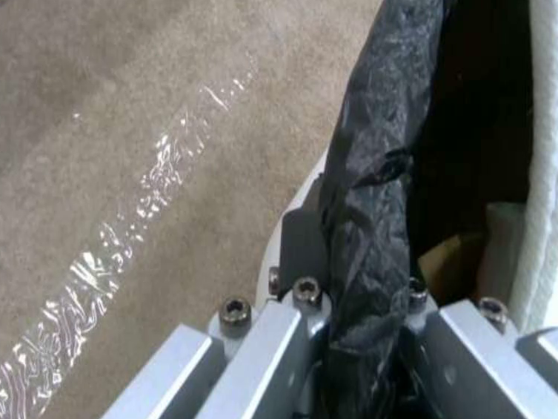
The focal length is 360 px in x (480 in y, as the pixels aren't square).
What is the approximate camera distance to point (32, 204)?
377mm

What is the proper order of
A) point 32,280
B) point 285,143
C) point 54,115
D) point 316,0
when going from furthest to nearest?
1. point 316,0
2. point 285,143
3. point 54,115
4. point 32,280

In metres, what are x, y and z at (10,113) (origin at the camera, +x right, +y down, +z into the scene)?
(-0.285, -0.077, 0.401)

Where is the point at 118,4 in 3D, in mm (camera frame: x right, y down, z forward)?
(-212, -204, 491)

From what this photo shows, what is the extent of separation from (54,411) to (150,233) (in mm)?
145

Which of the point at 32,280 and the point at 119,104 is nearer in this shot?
the point at 32,280

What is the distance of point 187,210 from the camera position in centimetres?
42.2

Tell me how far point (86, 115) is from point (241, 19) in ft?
0.806

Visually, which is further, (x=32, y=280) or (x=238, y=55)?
(x=238, y=55)

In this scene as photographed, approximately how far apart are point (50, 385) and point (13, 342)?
0.043 m

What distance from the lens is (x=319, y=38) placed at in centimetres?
59.1

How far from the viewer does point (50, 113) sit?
413 millimetres

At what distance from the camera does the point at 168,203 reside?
1.371ft

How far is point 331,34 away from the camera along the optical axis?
0.604 meters

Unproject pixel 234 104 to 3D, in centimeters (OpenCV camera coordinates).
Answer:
(-5.9, -10.6, 49.3)

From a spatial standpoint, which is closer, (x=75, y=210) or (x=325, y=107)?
(x=75, y=210)

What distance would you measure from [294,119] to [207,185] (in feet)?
0.496

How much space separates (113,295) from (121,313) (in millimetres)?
16

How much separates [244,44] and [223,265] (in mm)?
259

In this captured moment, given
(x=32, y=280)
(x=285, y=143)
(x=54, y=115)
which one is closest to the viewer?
(x=32, y=280)

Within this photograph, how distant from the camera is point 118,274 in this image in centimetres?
37.7

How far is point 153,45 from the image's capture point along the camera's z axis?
0.486 m

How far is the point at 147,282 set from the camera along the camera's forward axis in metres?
0.383
